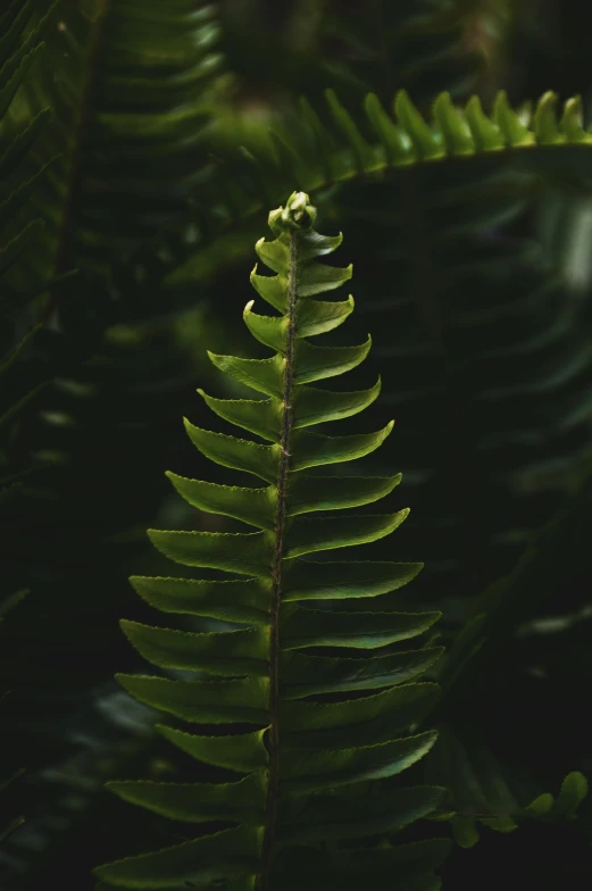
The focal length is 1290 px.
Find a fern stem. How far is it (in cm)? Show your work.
Position in the image: (278, 573)
Opposite edges: (265, 887), (292, 232)
Size in the image = √((292 − 265)² + (887 − 232)²) = 656 px
Physical size ≈ 21.0 cm
Distance = focal length × physical size ÷ size in the image = 1290 × 21.0 ÷ 656 = 41.3 cm
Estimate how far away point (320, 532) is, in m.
0.412
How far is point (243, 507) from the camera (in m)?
0.407
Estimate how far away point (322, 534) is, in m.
0.412
